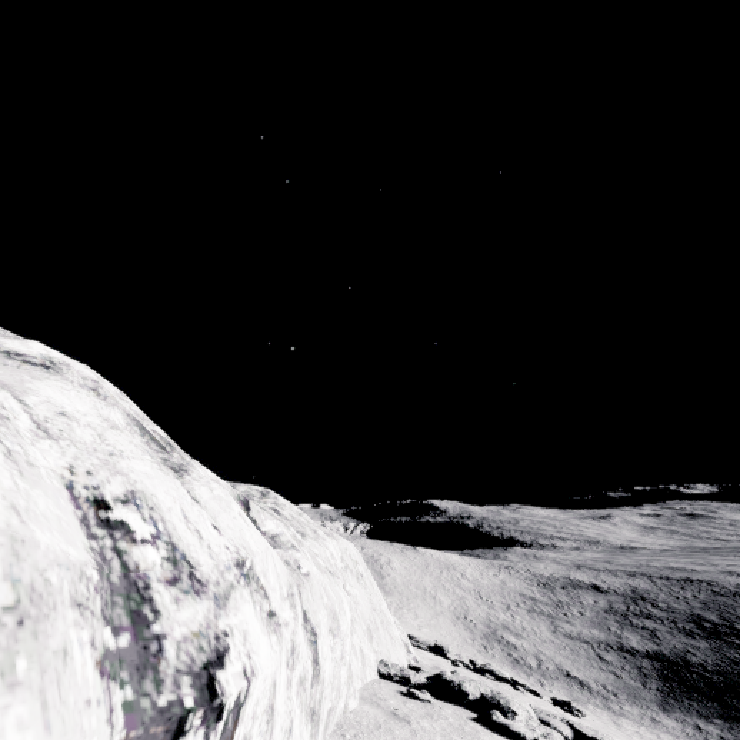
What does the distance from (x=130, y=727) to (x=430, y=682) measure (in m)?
11.1

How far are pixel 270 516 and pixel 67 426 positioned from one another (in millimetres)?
3315

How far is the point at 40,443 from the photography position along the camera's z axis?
9.16 ft

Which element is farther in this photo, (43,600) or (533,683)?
(533,683)

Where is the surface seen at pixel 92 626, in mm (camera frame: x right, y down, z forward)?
(-1306, 1215, 2087)

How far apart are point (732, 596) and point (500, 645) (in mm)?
50885

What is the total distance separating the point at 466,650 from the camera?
53044mm

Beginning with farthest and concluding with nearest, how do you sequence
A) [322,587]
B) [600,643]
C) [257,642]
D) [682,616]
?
[682,616]
[600,643]
[322,587]
[257,642]

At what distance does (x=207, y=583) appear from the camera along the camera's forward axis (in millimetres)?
2921

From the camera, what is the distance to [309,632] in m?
4.55

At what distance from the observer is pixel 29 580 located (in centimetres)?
185

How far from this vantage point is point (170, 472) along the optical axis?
367 cm

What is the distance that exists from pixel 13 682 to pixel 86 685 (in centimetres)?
38

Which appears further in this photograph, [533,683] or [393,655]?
[533,683]

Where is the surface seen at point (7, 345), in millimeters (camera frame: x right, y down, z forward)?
(-3108, -192, 3911)

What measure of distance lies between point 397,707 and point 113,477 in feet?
23.3

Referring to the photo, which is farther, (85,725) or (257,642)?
(257,642)

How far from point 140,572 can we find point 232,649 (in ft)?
2.52

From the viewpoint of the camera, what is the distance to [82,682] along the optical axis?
1.87m

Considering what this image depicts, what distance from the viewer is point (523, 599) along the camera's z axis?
7715 cm

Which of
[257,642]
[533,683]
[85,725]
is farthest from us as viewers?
[533,683]

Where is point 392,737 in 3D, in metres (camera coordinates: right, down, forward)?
(0.29, 4.91, 5.86)

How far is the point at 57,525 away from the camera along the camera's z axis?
2.24 meters
